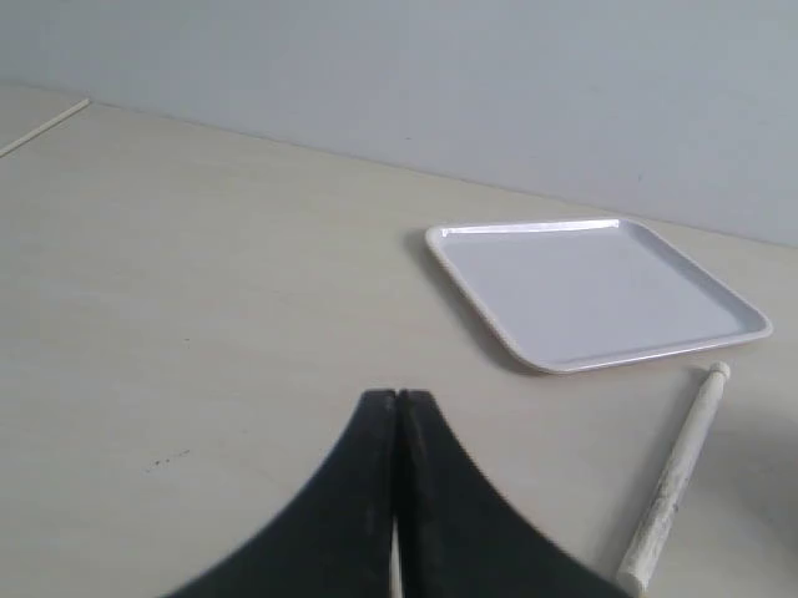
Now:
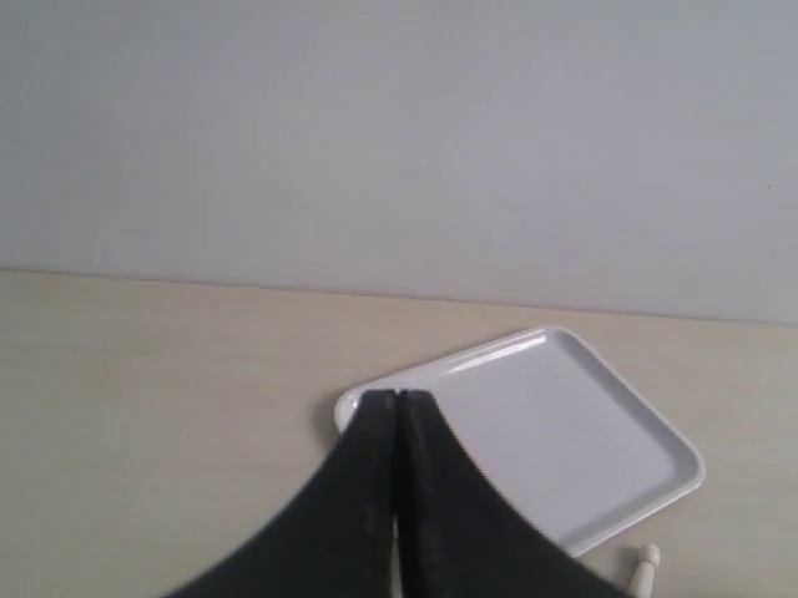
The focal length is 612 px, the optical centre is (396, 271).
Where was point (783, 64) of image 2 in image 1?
out of view
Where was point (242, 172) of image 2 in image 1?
[359, 30]
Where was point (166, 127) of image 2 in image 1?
out of view
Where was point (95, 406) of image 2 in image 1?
[209, 201]
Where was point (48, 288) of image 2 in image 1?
[166, 126]
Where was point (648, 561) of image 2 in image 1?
[719, 371]
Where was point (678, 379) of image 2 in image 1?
[744, 274]
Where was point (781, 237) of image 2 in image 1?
out of view
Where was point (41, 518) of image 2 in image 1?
[163, 256]
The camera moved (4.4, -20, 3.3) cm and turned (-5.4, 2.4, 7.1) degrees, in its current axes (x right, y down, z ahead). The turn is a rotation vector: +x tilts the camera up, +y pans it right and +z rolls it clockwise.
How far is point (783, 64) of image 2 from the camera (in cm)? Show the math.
Same point in image 1: out of view, so can't triangulate
Estimated depth ≈ 49.4 cm
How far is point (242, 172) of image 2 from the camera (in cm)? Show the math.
Same point in image 1: (359, 30)
Lens distortion: small
With the camera's turn undone = (359, 30) rotated by (5.4, -2.4, -7.1) degrees = (296, -32)
Shift in y = -32 - 172 = -204 px
Pixels from centre = -32 - 271 = -303 px
Depth = (focal length * move down - pixels from centre * move ahead) / shift = (612 * (-20) - (-303) * 3.3) / (-204) = (-12240 - (-999.9)) / (-204) = -11240.1 / (-204) = 55.1 cm
